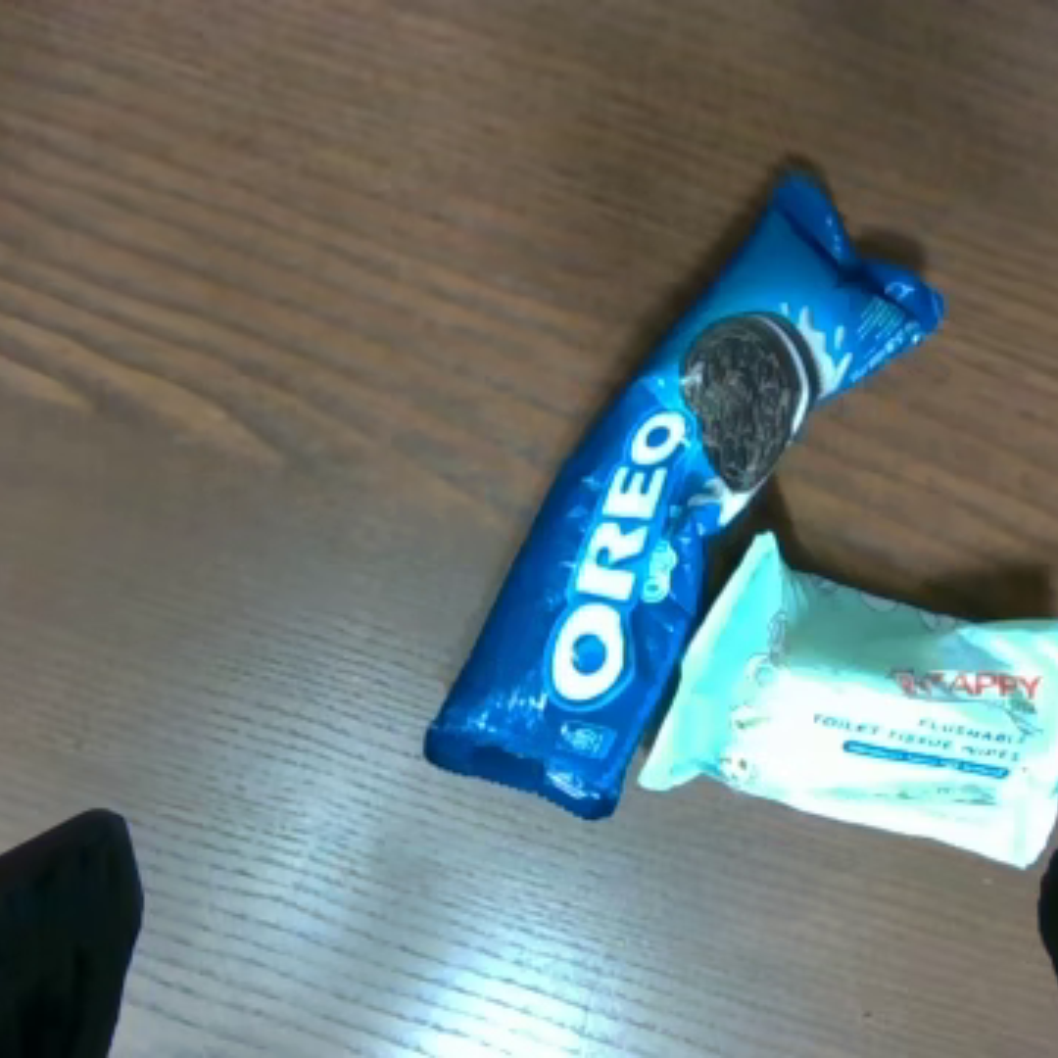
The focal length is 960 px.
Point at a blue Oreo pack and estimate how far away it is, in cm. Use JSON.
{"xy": [809, 312], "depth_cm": 26.2}
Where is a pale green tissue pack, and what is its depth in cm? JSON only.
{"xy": [883, 715], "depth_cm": 26.2}
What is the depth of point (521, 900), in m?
0.30
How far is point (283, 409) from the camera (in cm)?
29.0
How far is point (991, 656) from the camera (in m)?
0.26
